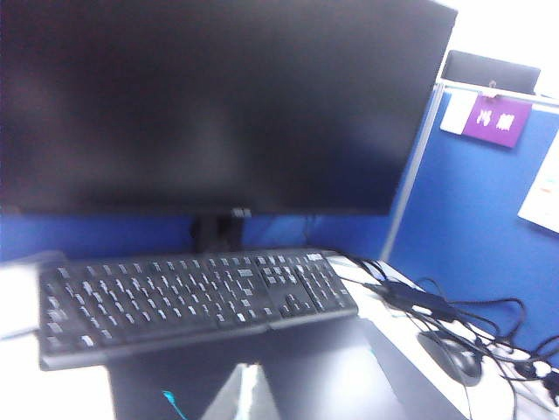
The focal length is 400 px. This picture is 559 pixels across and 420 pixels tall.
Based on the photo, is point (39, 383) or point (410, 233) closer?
point (39, 383)

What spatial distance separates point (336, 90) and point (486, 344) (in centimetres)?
47.3

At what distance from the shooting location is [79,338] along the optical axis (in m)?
0.438

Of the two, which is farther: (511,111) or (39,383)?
(511,111)

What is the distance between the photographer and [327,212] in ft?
2.173

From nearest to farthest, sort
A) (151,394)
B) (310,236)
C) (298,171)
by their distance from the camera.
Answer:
(151,394)
(298,171)
(310,236)

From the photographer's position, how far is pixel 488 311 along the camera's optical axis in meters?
0.796

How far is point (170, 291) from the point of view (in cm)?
53.2

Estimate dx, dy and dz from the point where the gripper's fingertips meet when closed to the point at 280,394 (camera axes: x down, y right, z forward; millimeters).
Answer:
(154, 3, 324)

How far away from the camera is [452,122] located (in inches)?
34.37

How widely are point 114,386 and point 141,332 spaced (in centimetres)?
8.9

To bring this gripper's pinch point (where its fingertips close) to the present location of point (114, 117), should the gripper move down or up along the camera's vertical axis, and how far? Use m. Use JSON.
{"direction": "up", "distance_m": 0.143}

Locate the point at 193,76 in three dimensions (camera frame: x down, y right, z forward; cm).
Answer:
(-15.8, -11.0, 46.7)

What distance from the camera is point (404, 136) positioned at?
2.196 feet

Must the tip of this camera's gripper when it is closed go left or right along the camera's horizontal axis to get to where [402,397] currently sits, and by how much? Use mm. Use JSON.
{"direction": "right", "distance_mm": 141}

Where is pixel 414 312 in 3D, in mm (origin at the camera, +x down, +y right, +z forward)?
(170, 213, 666)

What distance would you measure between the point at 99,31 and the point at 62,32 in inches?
1.33

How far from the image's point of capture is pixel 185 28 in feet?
1.450

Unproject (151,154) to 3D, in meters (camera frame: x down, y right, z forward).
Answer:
(-0.069, -0.165, 0.484)

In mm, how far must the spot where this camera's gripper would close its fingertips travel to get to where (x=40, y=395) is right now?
394

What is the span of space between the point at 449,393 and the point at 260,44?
50.2 centimetres

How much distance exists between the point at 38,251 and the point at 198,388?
35.8 centimetres

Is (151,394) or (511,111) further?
(511,111)

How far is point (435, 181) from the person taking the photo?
2.981 ft

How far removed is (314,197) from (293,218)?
0.196m

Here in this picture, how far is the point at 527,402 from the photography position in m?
0.545

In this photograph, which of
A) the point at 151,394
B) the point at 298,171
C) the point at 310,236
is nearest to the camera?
the point at 151,394
